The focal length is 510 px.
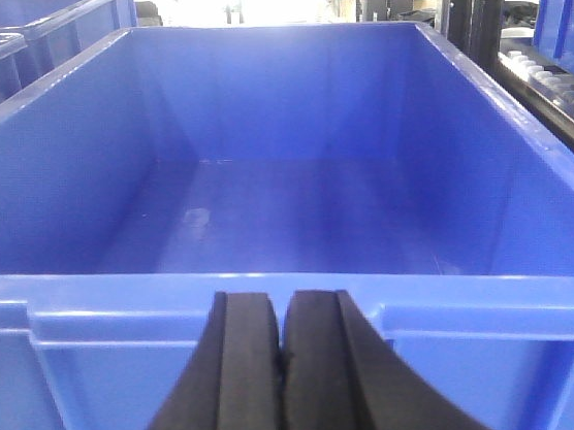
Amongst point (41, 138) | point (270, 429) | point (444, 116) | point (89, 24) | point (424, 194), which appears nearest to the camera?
point (270, 429)

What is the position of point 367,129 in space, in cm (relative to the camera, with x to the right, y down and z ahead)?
(9.9, -10.7, 63.1)

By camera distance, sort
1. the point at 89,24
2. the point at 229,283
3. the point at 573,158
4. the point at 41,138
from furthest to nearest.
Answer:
the point at 89,24
the point at 41,138
the point at 573,158
the point at 229,283

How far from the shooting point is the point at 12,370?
0.668 ft

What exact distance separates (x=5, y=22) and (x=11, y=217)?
88.3 cm

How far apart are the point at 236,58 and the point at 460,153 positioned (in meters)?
0.302

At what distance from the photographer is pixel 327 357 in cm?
8.9

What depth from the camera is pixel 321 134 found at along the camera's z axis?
635 millimetres

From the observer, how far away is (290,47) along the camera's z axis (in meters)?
0.587

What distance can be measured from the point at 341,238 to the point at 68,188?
0.248 m

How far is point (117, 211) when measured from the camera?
516mm

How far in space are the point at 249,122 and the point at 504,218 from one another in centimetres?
37.3

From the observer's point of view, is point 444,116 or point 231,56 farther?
point 231,56

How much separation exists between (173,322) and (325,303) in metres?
0.091

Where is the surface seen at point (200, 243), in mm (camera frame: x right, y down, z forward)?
(-83, 28, 491)

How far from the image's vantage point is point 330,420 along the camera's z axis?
0.075m

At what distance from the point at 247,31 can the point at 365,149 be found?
0.669ft

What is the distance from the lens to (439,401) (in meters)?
0.075

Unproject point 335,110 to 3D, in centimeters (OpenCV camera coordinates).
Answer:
(5.9, -12.8, 62.1)

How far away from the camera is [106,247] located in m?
0.483

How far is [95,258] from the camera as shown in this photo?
0.460 m

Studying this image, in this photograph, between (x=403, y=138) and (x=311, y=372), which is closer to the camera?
(x=311, y=372)

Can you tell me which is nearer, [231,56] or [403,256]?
[403,256]
